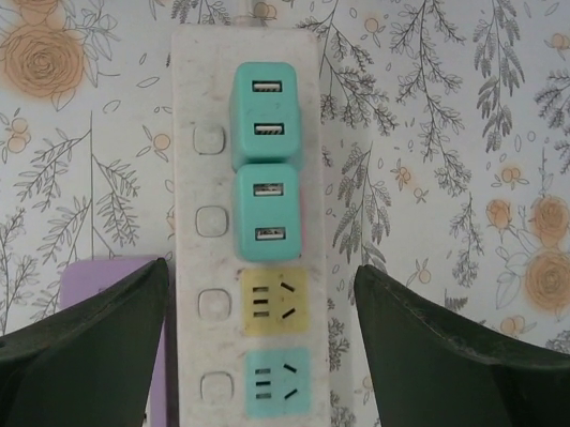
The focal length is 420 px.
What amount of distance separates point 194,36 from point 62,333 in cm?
17.5

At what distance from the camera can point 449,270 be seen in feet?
0.885

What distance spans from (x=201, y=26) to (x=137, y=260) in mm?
124

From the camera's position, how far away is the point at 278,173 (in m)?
0.172

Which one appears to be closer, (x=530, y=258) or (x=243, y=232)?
(x=243, y=232)

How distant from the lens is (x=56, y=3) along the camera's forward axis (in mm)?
229

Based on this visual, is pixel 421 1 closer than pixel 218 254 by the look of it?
No

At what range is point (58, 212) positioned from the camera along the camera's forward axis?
0.737 feet

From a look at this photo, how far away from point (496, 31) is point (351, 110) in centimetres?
11.7

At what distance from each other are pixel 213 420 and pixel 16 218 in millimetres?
149

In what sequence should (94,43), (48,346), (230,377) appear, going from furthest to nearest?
1. (94,43)
2. (230,377)
3. (48,346)

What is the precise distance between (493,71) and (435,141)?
6.4cm

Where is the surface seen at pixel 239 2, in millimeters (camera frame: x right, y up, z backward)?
(-27, 126, -250)

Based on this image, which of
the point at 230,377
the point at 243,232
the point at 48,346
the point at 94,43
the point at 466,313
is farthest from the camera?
the point at 466,313

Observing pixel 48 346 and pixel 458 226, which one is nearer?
pixel 48 346

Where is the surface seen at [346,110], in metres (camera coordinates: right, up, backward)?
(0.038, 0.063, -0.261)

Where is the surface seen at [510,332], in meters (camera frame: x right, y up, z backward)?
(0.146, -0.077, -0.277)

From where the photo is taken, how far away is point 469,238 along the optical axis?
274 mm

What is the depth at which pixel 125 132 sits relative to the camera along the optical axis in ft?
0.767

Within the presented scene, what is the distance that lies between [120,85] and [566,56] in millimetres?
293

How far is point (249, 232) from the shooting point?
0.169 m

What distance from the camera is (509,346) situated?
0.259 ft

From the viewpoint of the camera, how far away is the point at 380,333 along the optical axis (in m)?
0.117
